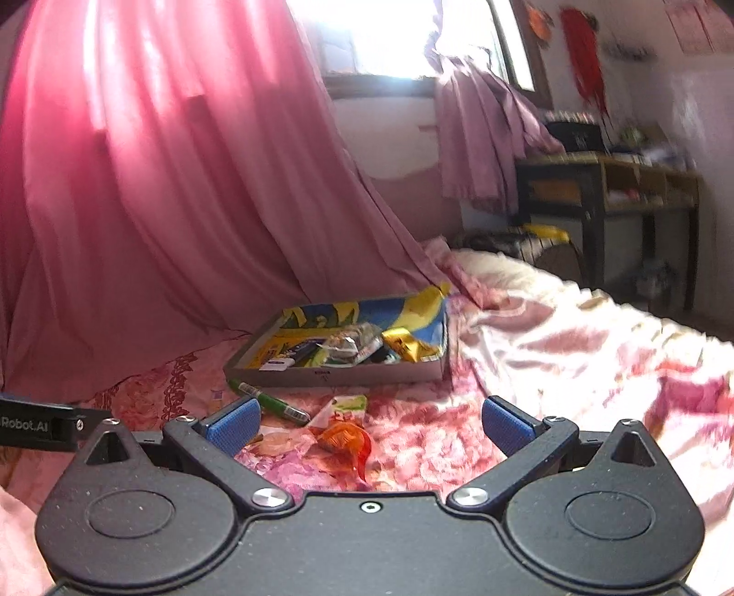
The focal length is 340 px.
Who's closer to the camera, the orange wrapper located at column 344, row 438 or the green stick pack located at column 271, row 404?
orange wrapper
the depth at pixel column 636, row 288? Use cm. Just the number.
137.5
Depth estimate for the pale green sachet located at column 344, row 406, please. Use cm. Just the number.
39.7
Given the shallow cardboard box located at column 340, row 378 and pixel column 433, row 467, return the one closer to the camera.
pixel column 433, row 467
